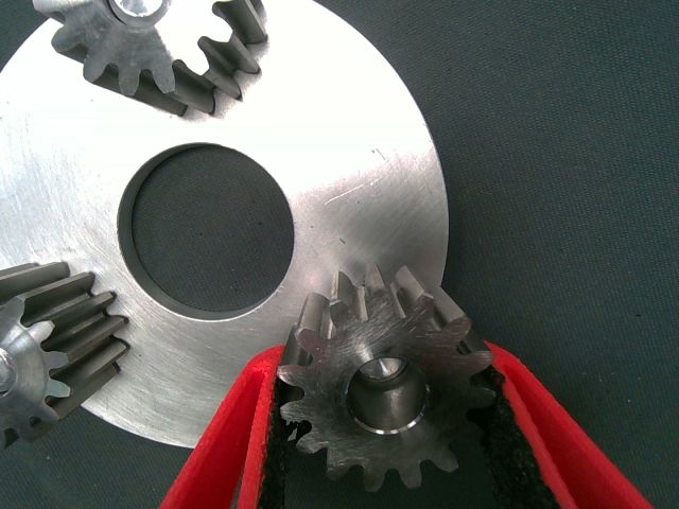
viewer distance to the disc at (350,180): 11 centimeters.
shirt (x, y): No shirt visible.
